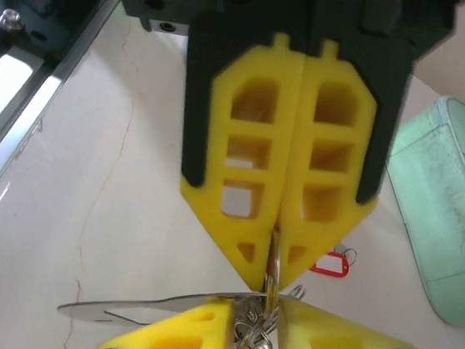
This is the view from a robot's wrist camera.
**How far apart sideways are the gripper tips and the red tag at x=333, y=264, and in what direction? Round it.**
Right 0.07 m.

**Forward distance along the approach axis, fingertips to the red tag at x=333, y=264? Round it.**
0.17 m.

